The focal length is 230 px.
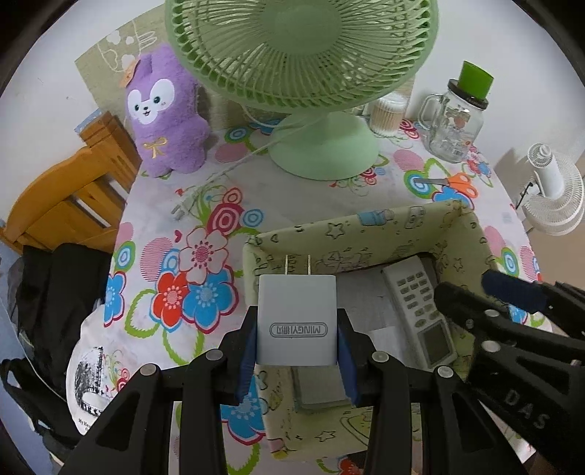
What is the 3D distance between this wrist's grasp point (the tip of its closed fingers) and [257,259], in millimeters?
46

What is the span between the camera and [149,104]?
212mm

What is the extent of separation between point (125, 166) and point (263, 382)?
0.457 metres

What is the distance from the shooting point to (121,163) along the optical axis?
1.038 feet

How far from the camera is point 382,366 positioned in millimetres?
71

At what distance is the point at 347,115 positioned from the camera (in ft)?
1.062

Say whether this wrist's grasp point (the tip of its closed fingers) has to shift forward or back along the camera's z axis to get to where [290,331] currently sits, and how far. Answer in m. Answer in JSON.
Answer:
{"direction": "back", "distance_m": 0.031}

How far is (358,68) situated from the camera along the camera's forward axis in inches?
4.73

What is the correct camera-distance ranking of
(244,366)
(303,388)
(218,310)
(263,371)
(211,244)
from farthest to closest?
(211,244)
(218,310)
(303,388)
(263,371)
(244,366)

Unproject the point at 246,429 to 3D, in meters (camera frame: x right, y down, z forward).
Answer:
(-0.050, 0.180, 0.175)

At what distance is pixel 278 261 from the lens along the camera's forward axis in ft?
0.575

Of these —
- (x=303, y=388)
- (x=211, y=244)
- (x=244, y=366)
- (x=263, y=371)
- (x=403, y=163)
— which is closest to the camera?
(x=244, y=366)

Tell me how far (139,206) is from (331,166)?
315 mm

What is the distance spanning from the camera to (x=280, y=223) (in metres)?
0.268

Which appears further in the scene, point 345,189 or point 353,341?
point 345,189

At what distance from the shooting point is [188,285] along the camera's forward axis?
244mm

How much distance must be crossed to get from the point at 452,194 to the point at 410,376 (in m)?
0.320

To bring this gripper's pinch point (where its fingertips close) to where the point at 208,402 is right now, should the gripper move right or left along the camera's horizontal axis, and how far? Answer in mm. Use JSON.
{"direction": "left", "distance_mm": 26}

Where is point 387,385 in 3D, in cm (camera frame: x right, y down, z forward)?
(3.1, 4.3, 6.1)

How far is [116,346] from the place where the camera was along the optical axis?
0.212 m

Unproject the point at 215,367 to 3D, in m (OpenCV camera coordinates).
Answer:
(-0.028, 0.040, 0.069)

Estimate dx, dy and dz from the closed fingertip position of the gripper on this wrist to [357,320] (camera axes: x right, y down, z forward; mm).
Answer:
(62, 30, 79)

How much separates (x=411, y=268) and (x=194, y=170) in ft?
1.107

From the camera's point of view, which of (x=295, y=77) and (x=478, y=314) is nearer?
(x=478, y=314)

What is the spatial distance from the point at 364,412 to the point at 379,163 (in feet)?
1.043

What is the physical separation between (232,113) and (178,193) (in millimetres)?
178

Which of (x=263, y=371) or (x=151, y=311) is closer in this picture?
(x=263, y=371)
